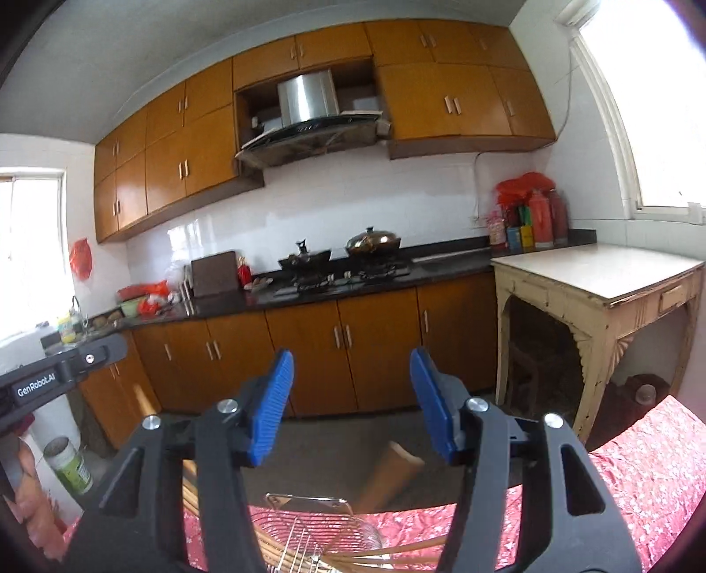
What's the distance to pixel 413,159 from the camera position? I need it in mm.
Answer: About 1628 millimeters
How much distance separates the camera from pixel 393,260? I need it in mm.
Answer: About 1648 millimeters
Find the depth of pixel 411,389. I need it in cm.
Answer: About 134.0 centimeters
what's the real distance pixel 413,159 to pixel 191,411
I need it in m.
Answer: About 2.290 meters
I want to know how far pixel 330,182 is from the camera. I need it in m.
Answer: About 1.694 meters
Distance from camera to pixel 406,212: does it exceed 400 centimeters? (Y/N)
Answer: N
